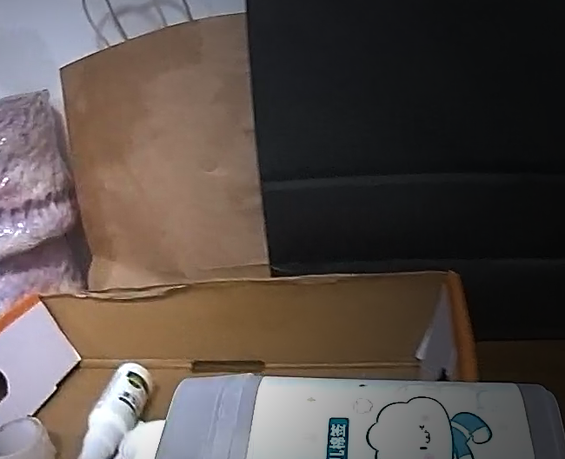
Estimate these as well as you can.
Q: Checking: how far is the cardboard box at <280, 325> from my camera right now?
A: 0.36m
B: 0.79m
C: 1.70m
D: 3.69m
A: A
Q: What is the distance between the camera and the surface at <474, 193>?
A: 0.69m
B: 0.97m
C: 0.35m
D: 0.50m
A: C
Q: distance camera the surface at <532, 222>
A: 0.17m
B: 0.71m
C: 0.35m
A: C
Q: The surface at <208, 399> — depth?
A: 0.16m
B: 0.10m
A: B
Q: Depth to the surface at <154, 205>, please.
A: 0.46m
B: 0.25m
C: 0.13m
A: A
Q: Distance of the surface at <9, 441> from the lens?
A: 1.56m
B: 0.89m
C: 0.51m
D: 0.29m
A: D
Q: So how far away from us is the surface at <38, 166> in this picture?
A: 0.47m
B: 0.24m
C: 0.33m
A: A
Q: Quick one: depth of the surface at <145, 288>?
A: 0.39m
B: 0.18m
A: A
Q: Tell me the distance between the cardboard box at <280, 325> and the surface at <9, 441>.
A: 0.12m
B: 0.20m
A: B
